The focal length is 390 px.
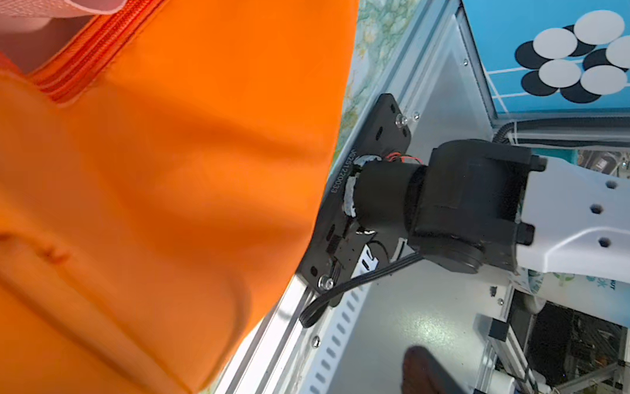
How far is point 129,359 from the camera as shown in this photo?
83 millimetres

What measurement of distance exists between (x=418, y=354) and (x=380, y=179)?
0.267 metres

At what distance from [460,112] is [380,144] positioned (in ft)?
0.719

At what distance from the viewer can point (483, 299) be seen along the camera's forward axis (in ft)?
2.378

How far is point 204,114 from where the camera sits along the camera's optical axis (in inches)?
6.82

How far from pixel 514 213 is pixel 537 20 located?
36.6 cm

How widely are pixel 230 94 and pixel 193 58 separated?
0.077ft

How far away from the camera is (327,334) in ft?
1.287

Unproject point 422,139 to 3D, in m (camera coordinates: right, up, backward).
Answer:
(0.128, 0.069, -0.495)

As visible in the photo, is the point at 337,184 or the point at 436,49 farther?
the point at 436,49

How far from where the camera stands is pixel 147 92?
160 mm

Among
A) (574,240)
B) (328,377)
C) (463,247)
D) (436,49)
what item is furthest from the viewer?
(436,49)

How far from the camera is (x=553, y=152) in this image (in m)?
0.650

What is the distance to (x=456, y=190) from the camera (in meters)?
0.297

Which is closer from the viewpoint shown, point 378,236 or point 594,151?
point 378,236

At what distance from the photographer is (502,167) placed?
292 mm

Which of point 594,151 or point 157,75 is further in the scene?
point 594,151

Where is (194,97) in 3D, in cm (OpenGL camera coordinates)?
(-5.5, 4.3, -17.1)

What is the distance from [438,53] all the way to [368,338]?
1.083ft

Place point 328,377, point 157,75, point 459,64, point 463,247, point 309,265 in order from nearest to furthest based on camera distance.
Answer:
1. point 157,75
2. point 463,247
3. point 309,265
4. point 328,377
5. point 459,64

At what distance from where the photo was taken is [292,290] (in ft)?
1.133

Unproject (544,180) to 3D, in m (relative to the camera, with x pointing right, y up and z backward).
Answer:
(0.149, 0.012, -0.282)

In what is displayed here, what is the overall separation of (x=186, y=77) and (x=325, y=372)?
0.313 m
